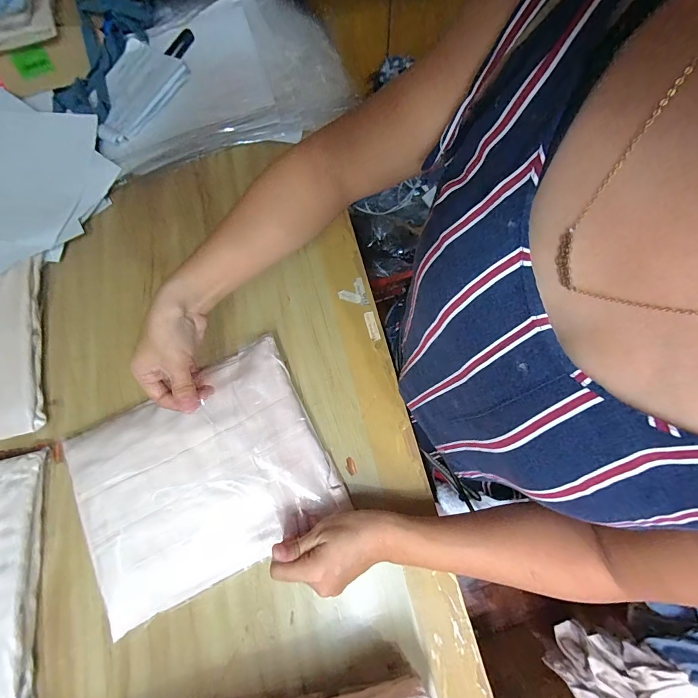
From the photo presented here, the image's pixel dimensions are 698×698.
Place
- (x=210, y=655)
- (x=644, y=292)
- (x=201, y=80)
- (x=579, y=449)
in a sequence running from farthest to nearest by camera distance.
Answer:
(x=201, y=80) > (x=210, y=655) > (x=579, y=449) > (x=644, y=292)

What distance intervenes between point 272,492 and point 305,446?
0.182 feet

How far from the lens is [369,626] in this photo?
1.153ft

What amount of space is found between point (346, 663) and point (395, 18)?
3.786 ft

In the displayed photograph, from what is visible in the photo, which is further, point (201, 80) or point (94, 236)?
point (201, 80)

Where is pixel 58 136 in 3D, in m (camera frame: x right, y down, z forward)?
(-0.399, -0.292, 0.494)

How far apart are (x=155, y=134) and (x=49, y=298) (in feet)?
0.85

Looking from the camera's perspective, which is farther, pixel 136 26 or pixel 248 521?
pixel 136 26

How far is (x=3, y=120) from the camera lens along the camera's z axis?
0.51 metres

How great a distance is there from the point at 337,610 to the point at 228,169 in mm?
557

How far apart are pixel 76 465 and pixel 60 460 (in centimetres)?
4.5

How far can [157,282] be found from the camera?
46.7 cm

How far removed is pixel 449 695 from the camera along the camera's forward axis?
0.33 meters

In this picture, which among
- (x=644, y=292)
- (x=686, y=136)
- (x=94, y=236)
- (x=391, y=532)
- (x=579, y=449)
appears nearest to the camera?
(x=686, y=136)

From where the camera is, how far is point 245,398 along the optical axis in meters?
0.39

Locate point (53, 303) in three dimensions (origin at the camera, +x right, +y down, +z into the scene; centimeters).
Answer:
(-36.7, -5.6, 44.6)

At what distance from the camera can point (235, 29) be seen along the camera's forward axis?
542 millimetres

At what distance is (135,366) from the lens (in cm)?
31.5

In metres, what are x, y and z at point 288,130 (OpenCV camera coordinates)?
(-0.085, -0.306, 0.503)

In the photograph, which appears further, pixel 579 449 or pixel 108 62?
pixel 108 62

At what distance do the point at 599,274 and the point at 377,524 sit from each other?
0.859 ft

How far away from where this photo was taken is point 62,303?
0.45 m

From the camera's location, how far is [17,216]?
18.02 inches
